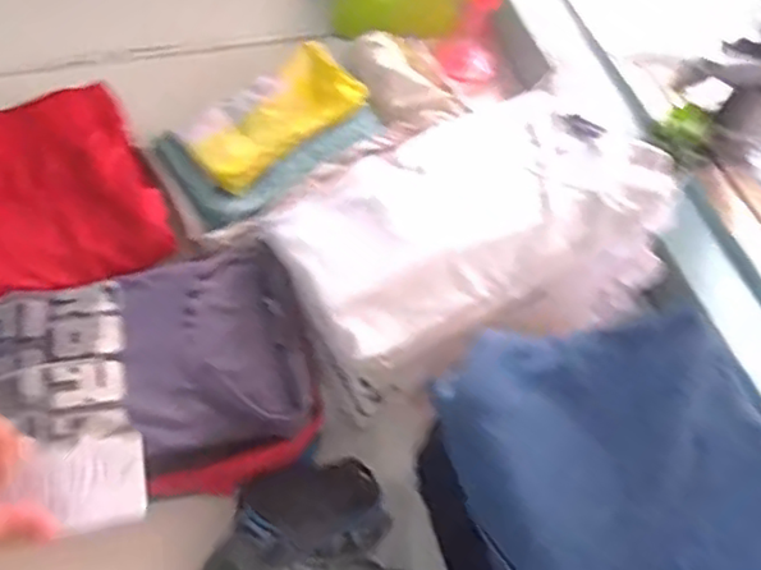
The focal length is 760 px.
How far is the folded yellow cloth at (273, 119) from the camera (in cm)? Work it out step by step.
Edges: (212, 179), (341, 66)
Actual size ≈ 17.9 cm
Size in pixels = sqrt((341 - 212)^2 + (179 - 66)^2) = 171 px
Distance = focal length * actual size / size in pixels = 760 * 17.9 / 171 = 79.6 cm
